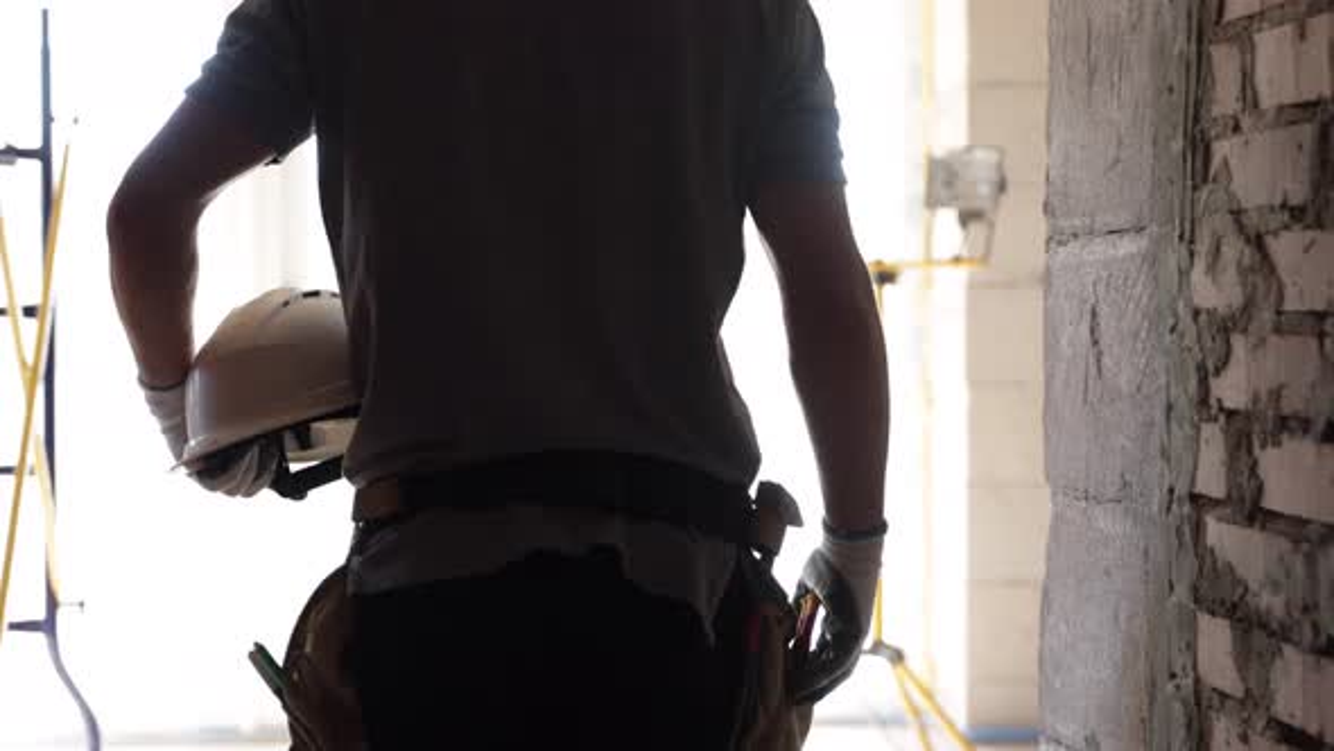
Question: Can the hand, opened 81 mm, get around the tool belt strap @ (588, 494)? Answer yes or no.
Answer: yes

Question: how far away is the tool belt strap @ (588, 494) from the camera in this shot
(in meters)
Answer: 2.301 m

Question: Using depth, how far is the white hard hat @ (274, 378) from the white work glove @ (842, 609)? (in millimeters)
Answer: 607 mm

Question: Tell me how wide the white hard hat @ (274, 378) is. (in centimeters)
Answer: 20.2 cm

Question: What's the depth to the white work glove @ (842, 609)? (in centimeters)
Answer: 263.0 cm

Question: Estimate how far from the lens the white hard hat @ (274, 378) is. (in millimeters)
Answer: 2512 mm

